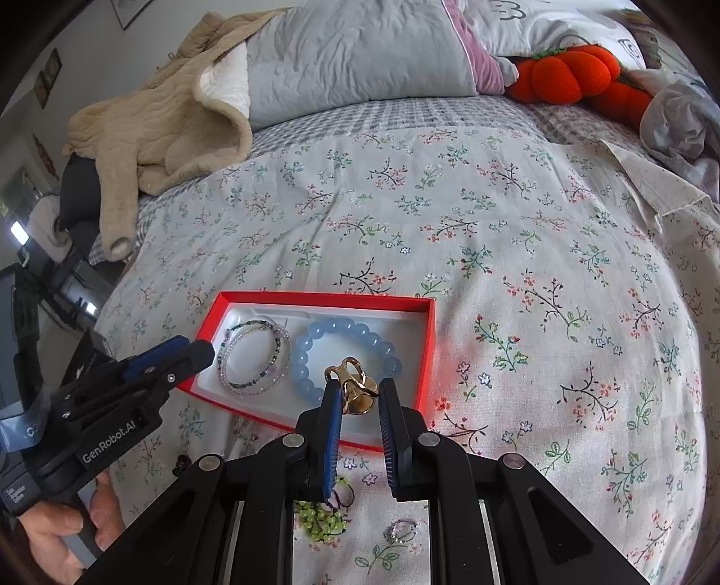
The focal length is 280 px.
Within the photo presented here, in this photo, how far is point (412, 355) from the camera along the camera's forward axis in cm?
16.1

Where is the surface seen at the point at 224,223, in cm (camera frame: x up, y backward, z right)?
(16.6, -43.0, -24.1)

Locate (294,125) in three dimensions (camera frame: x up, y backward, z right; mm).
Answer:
(467, -544, -162)

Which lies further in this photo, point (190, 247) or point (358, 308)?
point (190, 247)

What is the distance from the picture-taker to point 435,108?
1.390 feet

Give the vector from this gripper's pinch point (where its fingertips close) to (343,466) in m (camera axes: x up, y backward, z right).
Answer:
(-0.066, -0.042, -0.013)

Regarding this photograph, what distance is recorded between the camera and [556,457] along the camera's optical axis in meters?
0.13

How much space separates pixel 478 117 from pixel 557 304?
0.37 meters

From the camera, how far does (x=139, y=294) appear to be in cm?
36.7

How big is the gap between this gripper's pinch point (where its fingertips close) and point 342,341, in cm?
5.8

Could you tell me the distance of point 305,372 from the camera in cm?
17.6

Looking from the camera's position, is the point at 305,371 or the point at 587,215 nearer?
the point at 305,371

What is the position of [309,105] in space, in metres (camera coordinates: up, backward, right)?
(0.529, -0.536, -0.128)

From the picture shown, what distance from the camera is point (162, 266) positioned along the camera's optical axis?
0.39 meters

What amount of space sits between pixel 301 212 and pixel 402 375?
1.017 feet

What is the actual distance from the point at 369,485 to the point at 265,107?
80.0cm

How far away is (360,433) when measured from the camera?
0.14m

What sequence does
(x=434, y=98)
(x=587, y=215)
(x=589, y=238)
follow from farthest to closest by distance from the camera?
(x=434, y=98) > (x=587, y=215) > (x=589, y=238)

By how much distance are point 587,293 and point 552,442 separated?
134 millimetres

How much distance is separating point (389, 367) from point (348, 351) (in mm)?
32

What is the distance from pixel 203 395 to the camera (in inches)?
6.95

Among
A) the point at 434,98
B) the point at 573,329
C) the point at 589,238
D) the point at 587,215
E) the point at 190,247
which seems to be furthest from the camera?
the point at 434,98

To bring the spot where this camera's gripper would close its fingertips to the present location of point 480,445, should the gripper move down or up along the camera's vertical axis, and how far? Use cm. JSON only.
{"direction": "down", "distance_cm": 4.8}

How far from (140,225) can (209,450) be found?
76.3 cm

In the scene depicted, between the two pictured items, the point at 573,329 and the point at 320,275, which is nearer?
the point at 573,329

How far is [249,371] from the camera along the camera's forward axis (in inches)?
7.60

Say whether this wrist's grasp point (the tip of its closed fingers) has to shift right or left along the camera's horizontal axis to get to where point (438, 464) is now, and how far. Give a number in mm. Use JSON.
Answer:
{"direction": "right", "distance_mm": 20}
